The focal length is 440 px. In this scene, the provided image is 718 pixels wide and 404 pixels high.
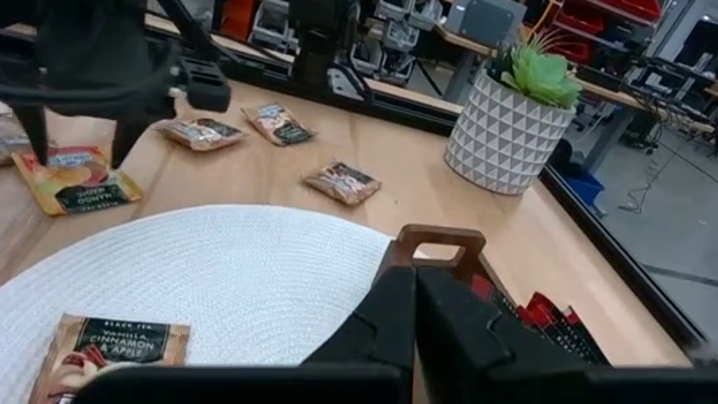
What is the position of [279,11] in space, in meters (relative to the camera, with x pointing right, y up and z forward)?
(-0.379, 0.913, 2.077)

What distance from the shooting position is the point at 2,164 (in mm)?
325

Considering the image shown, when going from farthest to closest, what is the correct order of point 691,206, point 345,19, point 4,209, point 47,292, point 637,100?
point 691,206, point 637,100, point 345,19, point 4,209, point 47,292

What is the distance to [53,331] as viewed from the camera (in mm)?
231

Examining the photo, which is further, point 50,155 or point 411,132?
point 411,132

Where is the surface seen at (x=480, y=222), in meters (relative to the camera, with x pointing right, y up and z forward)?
(0.136, -0.023, 0.482)

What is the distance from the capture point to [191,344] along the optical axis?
25.1cm

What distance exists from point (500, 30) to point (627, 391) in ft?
7.576

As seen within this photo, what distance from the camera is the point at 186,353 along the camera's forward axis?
9.68 inches

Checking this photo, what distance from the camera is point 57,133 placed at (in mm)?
377

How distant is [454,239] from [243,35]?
87.27 inches

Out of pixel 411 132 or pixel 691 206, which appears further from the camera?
pixel 691 206

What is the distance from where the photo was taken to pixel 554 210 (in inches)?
22.53

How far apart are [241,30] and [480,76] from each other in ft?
6.528

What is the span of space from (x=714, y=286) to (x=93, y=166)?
3078 millimetres

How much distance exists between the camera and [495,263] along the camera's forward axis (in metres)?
0.423

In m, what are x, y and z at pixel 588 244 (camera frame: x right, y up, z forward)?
(0.280, -0.052, 0.520)

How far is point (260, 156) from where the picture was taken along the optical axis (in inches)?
17.84

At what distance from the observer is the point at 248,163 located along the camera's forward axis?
17.16 inches

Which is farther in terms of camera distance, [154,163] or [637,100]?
[637,100]

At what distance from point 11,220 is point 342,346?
317 millimetres

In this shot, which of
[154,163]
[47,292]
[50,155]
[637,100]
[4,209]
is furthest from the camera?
[637,100]

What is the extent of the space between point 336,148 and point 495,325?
1.515 feet
